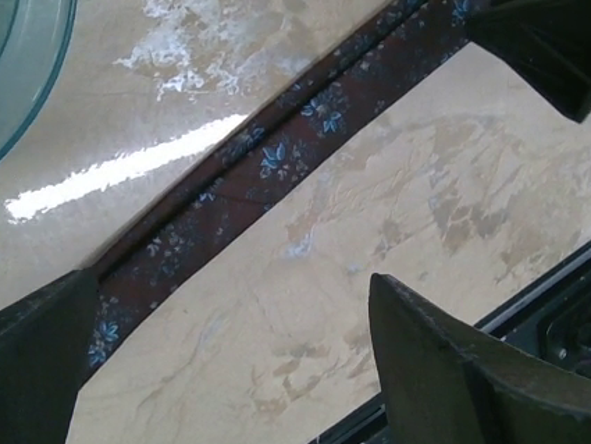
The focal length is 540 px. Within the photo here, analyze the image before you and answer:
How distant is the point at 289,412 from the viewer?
352 millimetres

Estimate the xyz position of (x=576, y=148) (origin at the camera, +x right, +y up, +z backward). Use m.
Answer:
(0.233, 0.062, -0.460)

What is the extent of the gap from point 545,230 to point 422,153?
0.179m

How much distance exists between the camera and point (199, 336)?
0.295 metres

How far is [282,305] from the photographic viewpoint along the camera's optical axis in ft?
1.060

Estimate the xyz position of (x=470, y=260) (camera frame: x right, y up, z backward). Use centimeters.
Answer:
(13.1, -2.9, -41.8)

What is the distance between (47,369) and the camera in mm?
111

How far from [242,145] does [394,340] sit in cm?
17.0

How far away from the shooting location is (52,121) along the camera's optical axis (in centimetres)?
22.0

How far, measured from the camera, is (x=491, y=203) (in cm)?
41.3

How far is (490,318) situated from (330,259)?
7.54 inches

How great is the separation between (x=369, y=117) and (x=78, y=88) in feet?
0.518

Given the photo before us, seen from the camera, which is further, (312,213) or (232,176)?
(312,213)

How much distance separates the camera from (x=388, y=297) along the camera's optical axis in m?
0.127

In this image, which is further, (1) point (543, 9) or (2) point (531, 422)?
(1) point (543, 9)

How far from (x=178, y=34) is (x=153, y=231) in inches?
3.68

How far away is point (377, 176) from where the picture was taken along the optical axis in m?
0.338

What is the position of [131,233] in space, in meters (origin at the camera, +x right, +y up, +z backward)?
(-0.078, -0.005, -0.254)

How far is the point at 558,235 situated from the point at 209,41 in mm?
366

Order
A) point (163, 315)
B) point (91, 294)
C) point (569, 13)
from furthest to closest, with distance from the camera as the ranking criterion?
point (163, 315) > point (569, 13) > point (91, 294)

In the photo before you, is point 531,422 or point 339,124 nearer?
point 531,422

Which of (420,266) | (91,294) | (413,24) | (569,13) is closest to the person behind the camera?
(91,294)

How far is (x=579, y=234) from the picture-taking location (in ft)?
1.646
